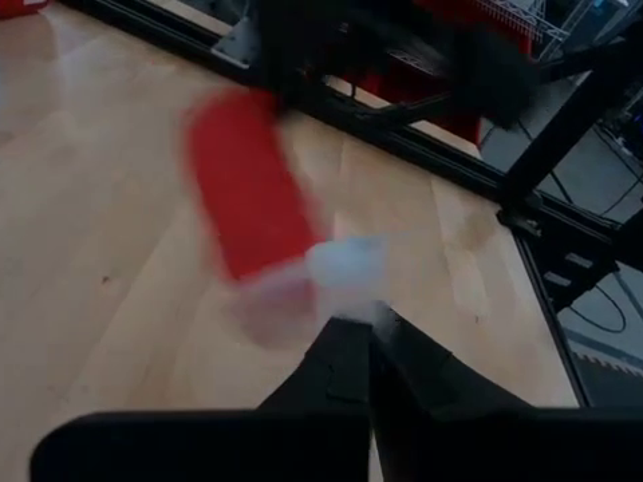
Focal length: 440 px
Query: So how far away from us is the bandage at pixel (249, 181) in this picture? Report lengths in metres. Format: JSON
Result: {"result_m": 0.163}
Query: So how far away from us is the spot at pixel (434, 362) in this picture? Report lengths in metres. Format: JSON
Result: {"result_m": 0.072}
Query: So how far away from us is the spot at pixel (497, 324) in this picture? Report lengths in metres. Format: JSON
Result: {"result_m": 0.411}
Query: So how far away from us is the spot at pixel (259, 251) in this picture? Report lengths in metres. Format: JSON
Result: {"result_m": 0.151}
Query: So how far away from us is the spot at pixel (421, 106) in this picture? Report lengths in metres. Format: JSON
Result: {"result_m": 0.548}
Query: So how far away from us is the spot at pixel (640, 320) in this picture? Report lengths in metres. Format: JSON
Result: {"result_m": 2.368}
